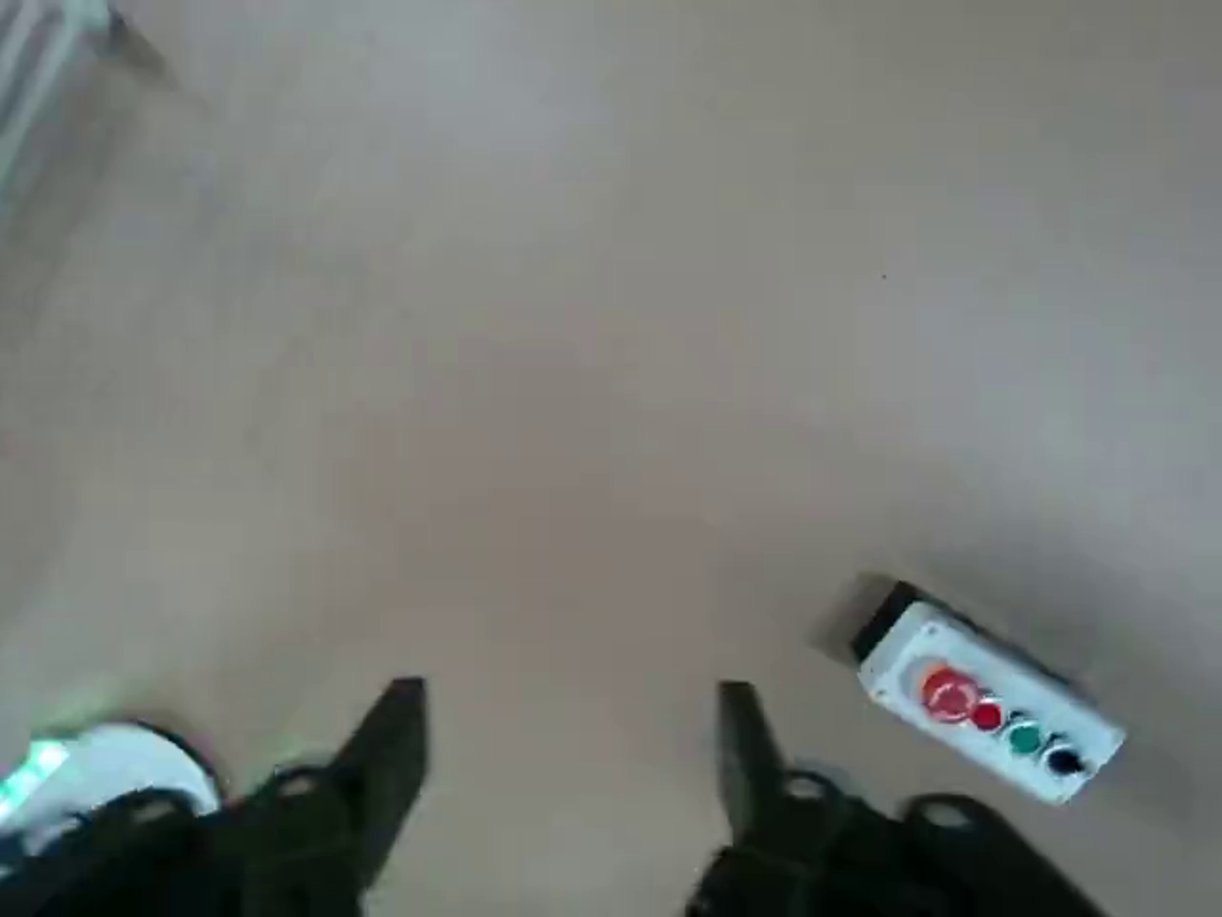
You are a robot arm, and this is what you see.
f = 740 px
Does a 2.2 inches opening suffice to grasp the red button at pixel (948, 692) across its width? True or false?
True
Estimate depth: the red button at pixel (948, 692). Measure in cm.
49.0
